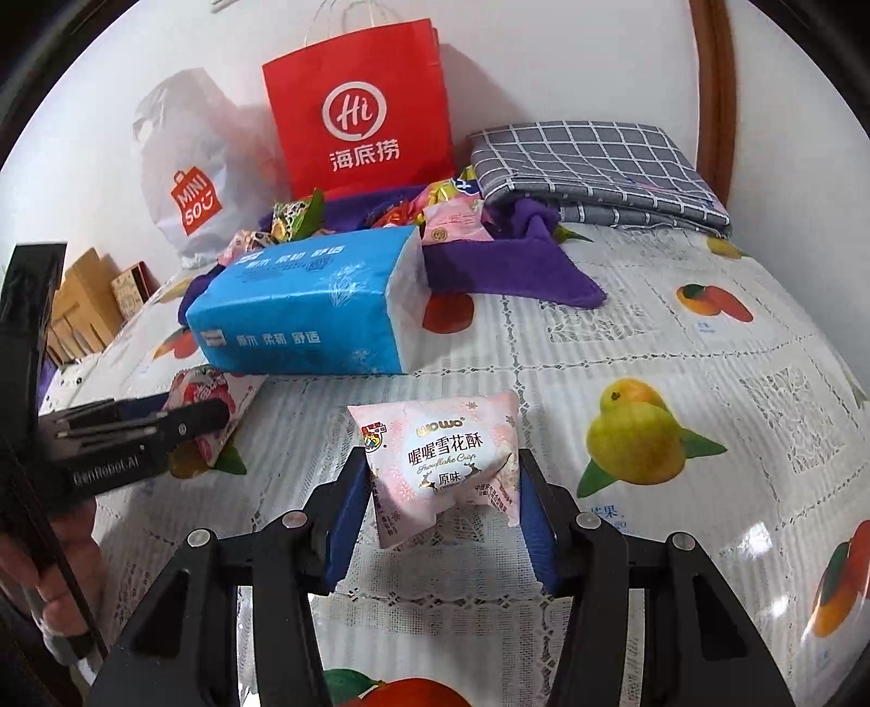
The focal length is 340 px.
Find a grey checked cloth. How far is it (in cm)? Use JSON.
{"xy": [596, 173], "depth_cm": 32.4}
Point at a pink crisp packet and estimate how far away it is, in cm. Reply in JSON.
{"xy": [436, 455], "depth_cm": 10.2}
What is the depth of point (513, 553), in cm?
10.9
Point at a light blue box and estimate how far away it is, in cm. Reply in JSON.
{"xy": [324, 305], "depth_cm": 16.2}
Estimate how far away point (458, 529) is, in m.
0.12
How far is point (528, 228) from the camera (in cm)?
26.3
